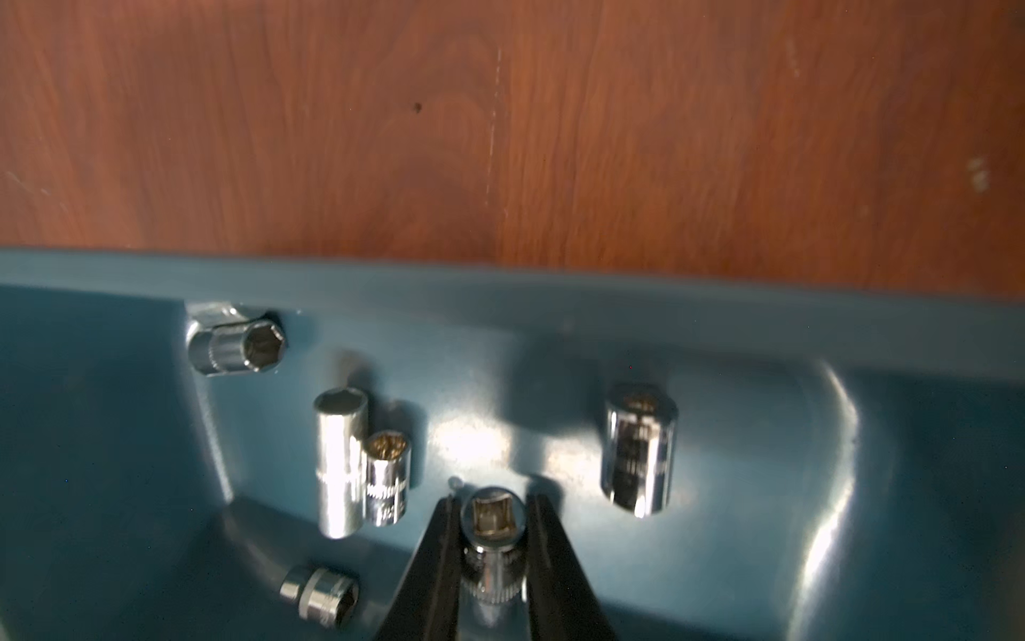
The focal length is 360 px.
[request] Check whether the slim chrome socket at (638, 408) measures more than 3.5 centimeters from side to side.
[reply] No.
